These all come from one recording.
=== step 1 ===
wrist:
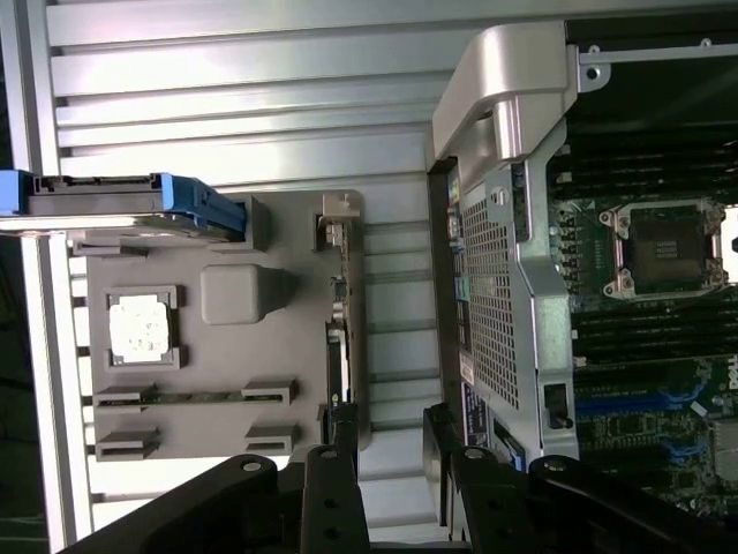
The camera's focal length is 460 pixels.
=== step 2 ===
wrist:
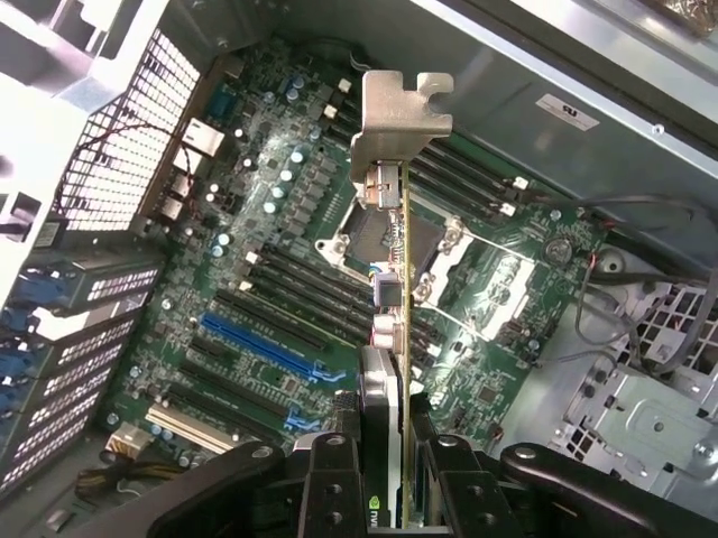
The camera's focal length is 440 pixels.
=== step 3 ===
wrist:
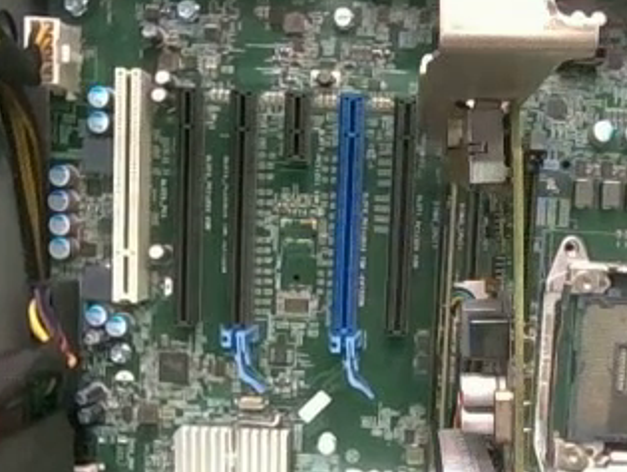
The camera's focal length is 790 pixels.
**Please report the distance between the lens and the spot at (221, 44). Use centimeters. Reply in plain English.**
Depth: 31.0 cm.

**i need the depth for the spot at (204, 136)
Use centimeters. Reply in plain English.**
Close to 31.0 cm.

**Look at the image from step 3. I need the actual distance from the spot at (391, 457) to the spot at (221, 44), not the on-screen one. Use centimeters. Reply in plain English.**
My estimate is 17.2 cm.

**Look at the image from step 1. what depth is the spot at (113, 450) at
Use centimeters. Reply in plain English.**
33.5 cm or so.

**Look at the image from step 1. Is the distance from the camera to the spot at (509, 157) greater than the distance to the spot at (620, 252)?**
No

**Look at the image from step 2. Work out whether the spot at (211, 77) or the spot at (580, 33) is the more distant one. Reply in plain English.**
The spot at (211, 77).

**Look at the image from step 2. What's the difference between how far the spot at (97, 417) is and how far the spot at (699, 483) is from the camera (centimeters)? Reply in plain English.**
It's 6.4 cm deeper.

